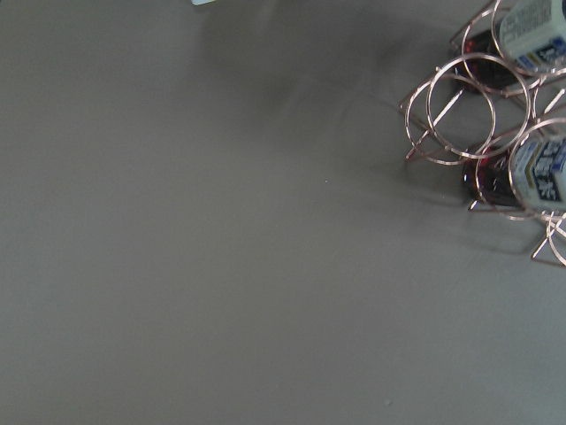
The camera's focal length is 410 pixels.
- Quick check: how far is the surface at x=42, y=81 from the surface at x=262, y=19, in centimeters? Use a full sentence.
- As the crow flies, the surface at x=42, y=81 to the surface at x=262, y=19 is 23.0 cm.
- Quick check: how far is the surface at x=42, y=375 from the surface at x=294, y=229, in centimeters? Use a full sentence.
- As the crow flies, the surface at x=42, y=375 to the surface at x=294, y=229 is 29.4 cm.
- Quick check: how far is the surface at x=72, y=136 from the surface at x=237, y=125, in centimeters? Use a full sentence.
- As the crow flies, the surface at x=72, y=136 to the surface at x=237, y=125 is 16.7 cm.
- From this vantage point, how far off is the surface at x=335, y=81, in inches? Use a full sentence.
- Looking through the camera, the surface at x=335, y=81 is about 16.0 in away.
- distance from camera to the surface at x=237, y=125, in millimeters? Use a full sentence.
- The surface at x=237, y=125 is at a depth of 410 mm.
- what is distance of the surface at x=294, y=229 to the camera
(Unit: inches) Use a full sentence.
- The range from the camera to the surface at x=294, y=229 is 16.1 in.
